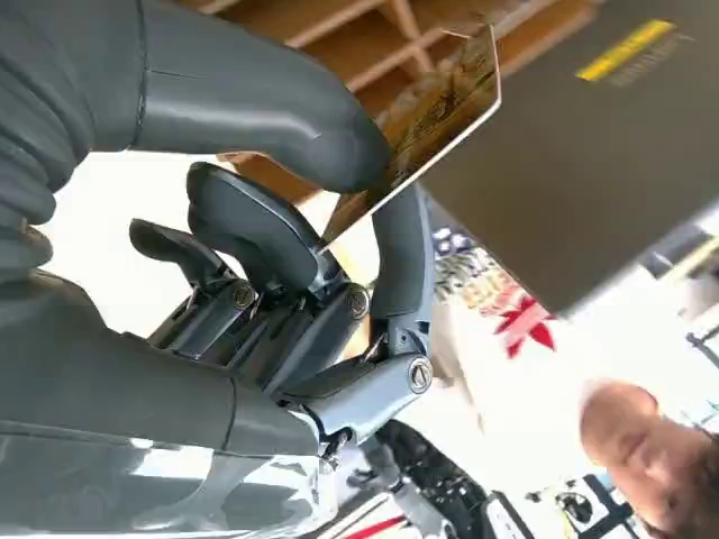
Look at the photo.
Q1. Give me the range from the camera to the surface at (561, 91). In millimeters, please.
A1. about 349 millimeters

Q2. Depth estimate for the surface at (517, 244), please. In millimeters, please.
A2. about 285 millimeters

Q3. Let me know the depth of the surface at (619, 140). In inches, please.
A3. about 11.8 inches

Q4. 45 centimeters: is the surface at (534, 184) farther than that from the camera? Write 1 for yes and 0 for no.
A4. 0

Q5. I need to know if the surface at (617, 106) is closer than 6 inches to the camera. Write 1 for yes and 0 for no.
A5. 0

